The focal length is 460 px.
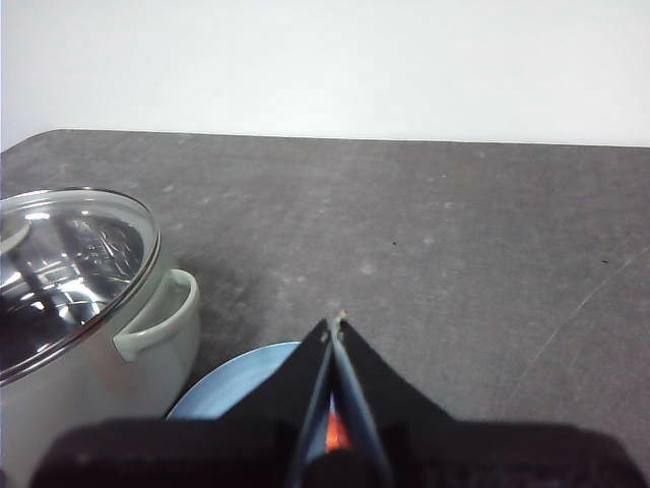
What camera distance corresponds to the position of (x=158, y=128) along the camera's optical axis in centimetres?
90.3

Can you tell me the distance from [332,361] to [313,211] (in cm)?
51.8

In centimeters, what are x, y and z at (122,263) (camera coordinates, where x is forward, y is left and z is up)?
(43.7, 20.0, -2.0)

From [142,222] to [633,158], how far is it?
657 millimetres

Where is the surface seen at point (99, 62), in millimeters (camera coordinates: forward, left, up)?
(850, 432, 333)

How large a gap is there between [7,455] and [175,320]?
0.431ft

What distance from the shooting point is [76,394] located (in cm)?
29.5

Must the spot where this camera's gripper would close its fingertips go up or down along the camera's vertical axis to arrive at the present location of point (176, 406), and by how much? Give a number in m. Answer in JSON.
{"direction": "down", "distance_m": 0.104}

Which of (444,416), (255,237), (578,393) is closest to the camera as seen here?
(444,416)

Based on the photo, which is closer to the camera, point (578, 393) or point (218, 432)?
point (218, 432)

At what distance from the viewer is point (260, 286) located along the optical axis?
512 mm

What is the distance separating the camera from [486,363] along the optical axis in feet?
1.323

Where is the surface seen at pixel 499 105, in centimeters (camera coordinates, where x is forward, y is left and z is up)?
(70.6, -25.5, 21.1)

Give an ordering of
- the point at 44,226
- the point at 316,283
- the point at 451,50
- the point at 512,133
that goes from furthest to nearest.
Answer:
the point at 512,133 > the point at 451,50 > the point at 316,283 > the point at 44,226

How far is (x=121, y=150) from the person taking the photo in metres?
0.845

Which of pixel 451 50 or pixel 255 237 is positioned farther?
pixel 451 50

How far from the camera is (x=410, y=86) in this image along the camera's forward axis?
0.725 meters

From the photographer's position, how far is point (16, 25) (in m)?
0.845

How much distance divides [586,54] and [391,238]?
0.383 m

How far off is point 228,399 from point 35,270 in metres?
0.220

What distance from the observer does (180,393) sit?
378 millimetres

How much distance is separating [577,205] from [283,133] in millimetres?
498

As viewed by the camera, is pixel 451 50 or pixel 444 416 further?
pixel 451 50

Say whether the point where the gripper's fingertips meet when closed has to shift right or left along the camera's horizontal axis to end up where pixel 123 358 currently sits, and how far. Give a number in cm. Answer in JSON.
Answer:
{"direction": "left", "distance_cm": 14.2}

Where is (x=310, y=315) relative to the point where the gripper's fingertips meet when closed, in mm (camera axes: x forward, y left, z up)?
(336, 23, -49)

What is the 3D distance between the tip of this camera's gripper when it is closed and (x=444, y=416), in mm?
57

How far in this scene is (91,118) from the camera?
0.932 meters
